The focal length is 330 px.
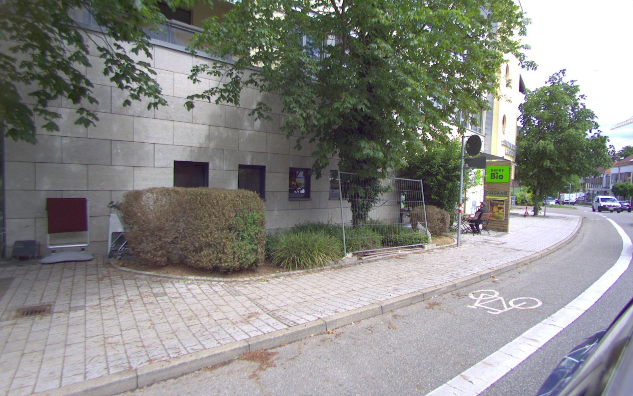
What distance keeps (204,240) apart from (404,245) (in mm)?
5289

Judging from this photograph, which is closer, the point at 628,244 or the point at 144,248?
the point at 144,248

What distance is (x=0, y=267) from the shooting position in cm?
540

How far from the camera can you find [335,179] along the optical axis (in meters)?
8.33

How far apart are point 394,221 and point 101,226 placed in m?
9.50

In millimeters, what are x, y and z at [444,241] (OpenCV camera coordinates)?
(4295, 1458, 10615)

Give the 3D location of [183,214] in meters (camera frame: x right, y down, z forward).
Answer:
(-2.28, 0.36, 5.81)

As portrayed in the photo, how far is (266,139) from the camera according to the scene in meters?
8.73

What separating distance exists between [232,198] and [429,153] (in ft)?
26.6

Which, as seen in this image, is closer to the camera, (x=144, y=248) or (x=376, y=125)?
(x=144, y=248)

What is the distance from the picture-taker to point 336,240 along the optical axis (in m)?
7.12

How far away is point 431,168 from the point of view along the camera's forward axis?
11.3m

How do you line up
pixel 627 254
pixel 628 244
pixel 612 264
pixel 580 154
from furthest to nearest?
pixel 580 154 → pixel 628 244 → pixel 627 254 → pixel 612 264

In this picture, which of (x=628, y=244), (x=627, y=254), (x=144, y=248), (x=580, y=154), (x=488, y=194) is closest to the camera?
(x=144, y=248)

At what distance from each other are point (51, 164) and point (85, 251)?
1715 mm

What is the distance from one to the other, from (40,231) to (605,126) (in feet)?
106

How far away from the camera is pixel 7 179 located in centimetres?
590

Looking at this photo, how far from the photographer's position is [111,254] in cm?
651

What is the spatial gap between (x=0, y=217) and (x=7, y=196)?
20.3 inches

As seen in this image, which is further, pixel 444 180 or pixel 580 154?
pixel 580 154

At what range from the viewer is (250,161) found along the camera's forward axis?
8.50 meters

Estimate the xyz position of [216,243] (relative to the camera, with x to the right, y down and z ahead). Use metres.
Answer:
(-1.62, 0.80, 5.56)

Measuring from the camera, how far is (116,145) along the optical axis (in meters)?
6.75
